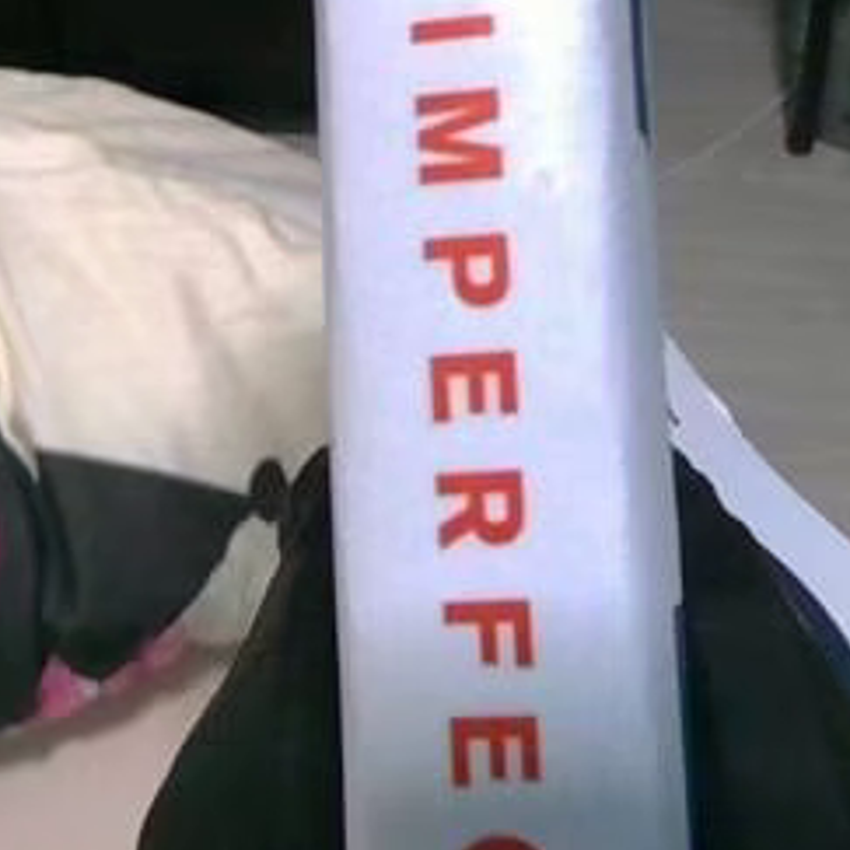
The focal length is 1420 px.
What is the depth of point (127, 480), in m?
0.419
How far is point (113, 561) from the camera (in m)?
0.412
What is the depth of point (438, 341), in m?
0.065
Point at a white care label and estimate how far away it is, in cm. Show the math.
Position in the image: (498, 383)
Edges: (329, 275), (651, 263)
Size in the image = √((651 - 329)² + (275 - 263)²) = 322 px
Real size ≈ 1.5 cm
Distance from the camera = focal length · real size / size in the image = 1420 · 1.5 / 322 = 6.6 cm
